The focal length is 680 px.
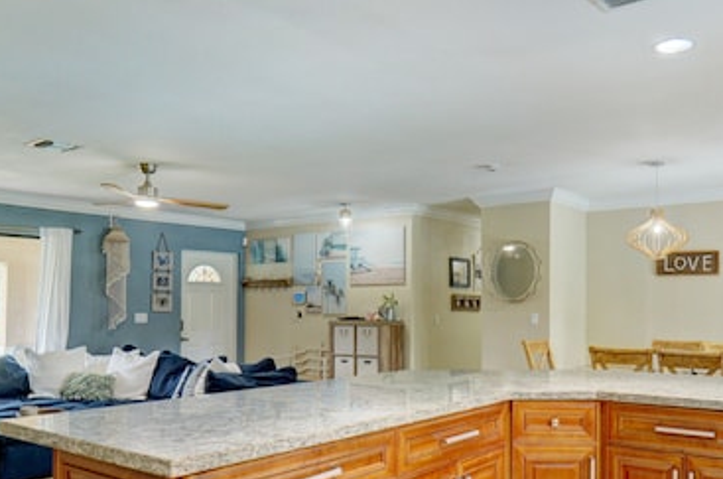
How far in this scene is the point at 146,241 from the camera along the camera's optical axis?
869cm

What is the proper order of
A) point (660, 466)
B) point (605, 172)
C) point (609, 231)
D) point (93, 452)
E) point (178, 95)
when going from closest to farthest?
point (93, 452) → point (660, 466) → point (178, 95) → point (605, 172) → point (609, 231)

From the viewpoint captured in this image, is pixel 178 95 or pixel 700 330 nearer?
pixel 178 95

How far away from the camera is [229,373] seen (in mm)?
5366

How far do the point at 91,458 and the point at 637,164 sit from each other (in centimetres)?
465

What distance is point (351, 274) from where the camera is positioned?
8587 millimetres

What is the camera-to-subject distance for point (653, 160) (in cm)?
516

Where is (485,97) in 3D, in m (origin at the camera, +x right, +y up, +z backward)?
(0.69, 0.77, -3.72)

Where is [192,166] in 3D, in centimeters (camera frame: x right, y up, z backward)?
(-137, 59, -581)

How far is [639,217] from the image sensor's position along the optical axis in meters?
6.91

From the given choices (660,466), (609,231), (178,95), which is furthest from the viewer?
(609,231)

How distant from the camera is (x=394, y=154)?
5231 millimetres

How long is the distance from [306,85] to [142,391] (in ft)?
13.2

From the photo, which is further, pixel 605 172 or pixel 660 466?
pixel 605 172

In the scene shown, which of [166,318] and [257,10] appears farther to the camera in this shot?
[166,318]

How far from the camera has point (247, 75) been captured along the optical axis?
3.52 metres

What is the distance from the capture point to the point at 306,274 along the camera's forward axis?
9.04 m

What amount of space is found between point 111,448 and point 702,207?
6202mm

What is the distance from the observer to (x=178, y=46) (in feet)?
10.4

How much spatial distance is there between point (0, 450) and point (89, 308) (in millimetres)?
3092

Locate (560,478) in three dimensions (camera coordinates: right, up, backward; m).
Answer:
(0.90, -1.08, -2.92)

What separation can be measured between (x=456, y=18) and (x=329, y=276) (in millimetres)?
6292

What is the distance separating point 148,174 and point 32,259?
110 inches
